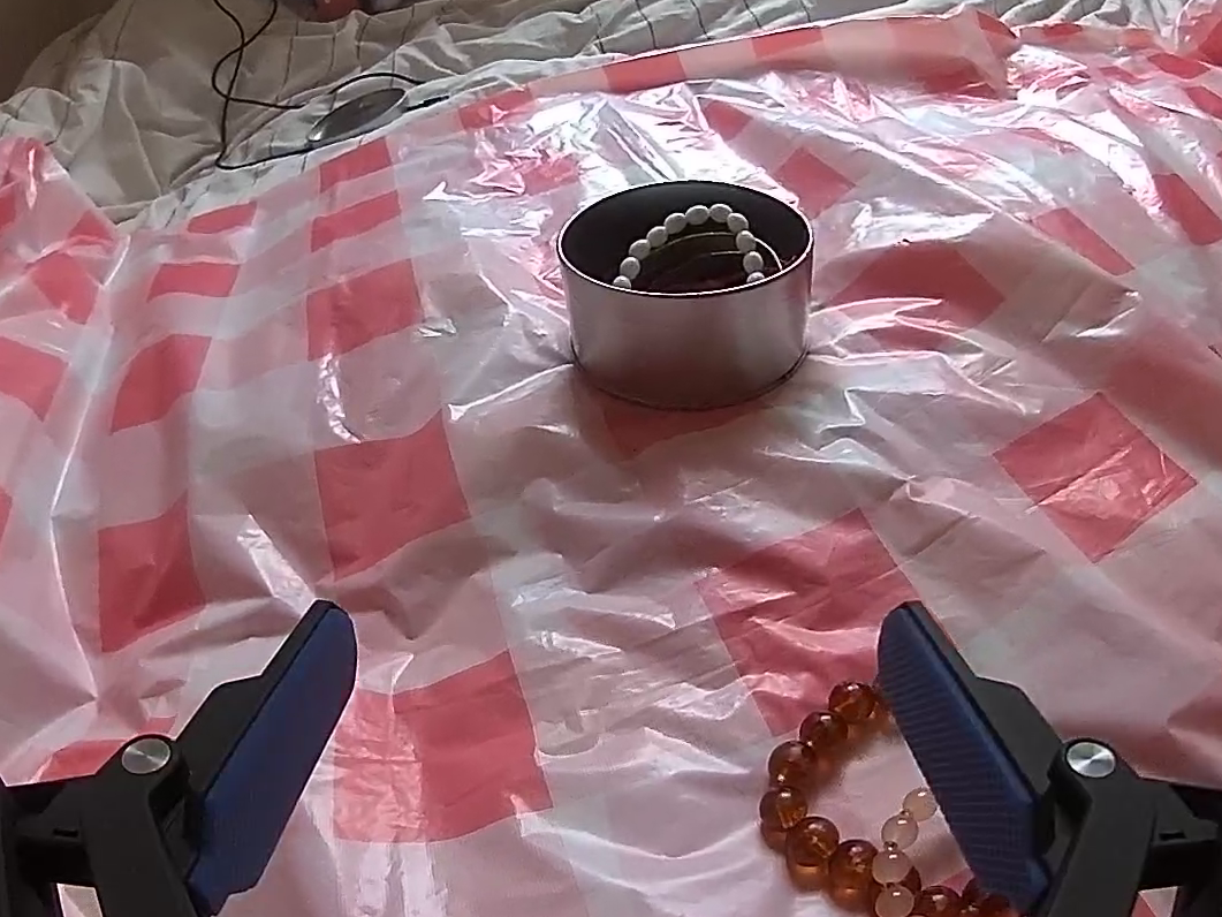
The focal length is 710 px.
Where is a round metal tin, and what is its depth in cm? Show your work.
Pixel: (688, 313)
Edge pixels: (566, 294), (810, 294)
Size in the image = 810 − 566 = 244 px
True size ≈ 8.8 cm
Depth = focal length × true size ÷ size in the image = 710 × 8.8 ÷ 244 = 25.6 cm
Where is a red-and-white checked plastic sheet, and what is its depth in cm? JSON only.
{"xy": [43, 475], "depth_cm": 24.6}
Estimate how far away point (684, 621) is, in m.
0.192
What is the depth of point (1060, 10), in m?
0.607
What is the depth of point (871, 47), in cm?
46.6
